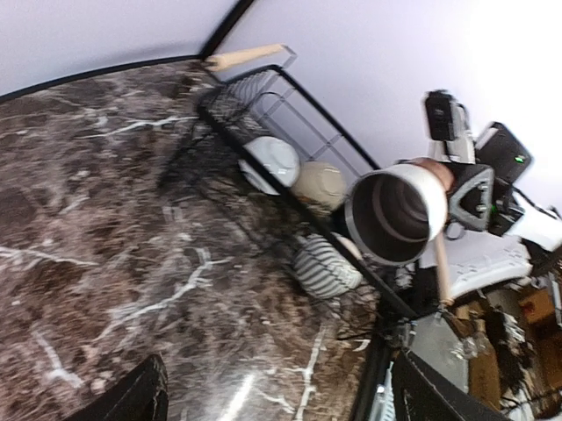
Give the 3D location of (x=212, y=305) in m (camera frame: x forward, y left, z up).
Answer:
(0.368, 0.079, -0.120)

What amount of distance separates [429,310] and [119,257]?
0.540m

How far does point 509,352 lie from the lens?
92.57 inches

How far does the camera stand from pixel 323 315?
0.489 meters

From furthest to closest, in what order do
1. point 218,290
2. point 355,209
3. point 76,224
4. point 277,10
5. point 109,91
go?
point 277,10 → point 109,91 → point 218,290 → point 76,224 → point 355,209

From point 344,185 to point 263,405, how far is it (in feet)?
1.356

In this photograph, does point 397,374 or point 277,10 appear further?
point 277,10

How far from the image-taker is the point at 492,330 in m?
2.592

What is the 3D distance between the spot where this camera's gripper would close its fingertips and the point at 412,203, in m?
0.193

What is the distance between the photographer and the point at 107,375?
0.240 meters

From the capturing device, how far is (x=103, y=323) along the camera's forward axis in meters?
0.267

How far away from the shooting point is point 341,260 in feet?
1.365

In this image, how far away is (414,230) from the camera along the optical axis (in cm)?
23.5

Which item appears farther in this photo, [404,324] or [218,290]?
[404,324]

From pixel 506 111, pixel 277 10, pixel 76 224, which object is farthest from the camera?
pixel 277 10

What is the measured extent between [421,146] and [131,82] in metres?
0.631

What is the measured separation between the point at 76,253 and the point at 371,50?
2.183 feet

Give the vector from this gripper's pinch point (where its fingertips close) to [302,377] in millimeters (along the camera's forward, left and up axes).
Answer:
(298, -39, -186)

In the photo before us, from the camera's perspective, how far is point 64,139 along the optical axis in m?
0.336

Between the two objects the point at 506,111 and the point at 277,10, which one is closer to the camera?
the point at 506,111

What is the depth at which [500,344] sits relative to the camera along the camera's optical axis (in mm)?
2439

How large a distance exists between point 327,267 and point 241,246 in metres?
0.134

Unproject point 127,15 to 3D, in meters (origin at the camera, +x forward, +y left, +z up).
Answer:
(0.400, 0.251, 0.338)

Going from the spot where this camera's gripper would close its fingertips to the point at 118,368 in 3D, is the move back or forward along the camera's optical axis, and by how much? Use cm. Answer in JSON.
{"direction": "forward", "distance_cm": 15.9}

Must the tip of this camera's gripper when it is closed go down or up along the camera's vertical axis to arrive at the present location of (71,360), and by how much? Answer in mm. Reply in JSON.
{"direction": "down", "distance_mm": 92}

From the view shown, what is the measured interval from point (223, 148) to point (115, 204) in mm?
254

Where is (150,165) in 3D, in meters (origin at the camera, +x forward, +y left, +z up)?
(0.418, 0.182, 0.068)
